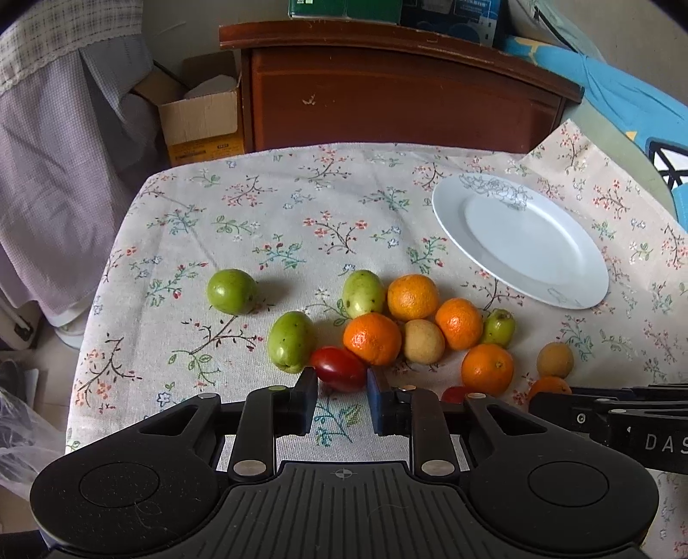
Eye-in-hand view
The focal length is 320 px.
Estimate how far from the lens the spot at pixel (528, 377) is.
Its depth is about 18.4 centimeters.
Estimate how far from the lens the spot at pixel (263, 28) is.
Its depth is about 22.2 centimeters.
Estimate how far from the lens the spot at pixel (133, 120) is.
Its depth is about 33.2 centimeters.
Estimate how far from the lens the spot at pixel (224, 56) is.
Its depth is about 52.1 centimeters.
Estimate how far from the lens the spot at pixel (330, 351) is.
Its depth is about 16.3 centimeters.
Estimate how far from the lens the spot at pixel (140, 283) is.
Its depth is about 20.9 centimeters.
